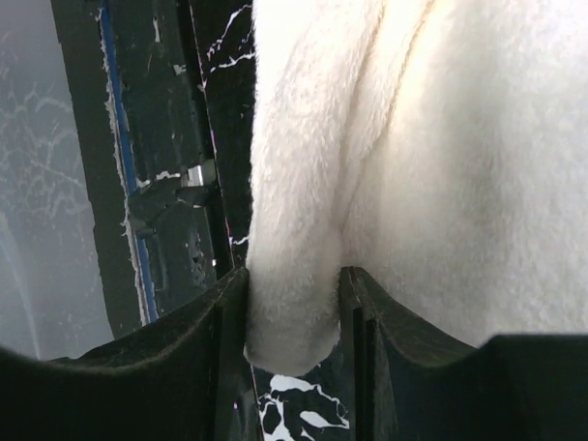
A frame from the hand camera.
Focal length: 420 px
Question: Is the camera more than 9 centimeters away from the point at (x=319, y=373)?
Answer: yep

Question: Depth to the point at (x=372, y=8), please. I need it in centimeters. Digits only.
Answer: 12.4

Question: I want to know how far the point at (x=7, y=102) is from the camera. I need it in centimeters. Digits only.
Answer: 37.2

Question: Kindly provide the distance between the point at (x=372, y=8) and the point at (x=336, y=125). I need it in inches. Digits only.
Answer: 1.4

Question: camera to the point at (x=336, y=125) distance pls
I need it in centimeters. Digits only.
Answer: 12.9

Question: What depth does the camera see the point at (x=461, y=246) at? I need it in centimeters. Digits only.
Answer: 12.9

